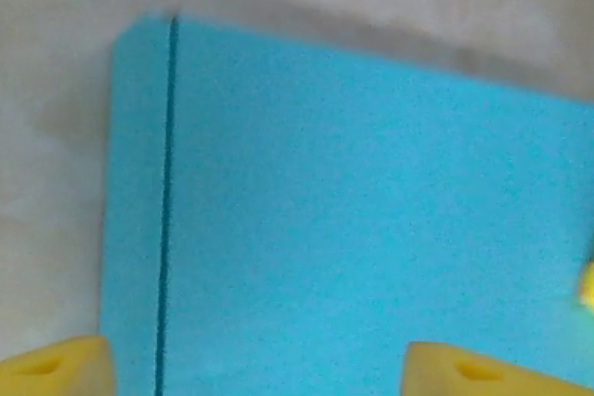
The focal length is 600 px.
Are the robot's fingers to the left of the paper box located at (x=369, y=268)?
Yes.

Does a 8.2 cm forward stroke of the gripper leave the fingertips short of the paper box located at (x=369, y=268)?
No.

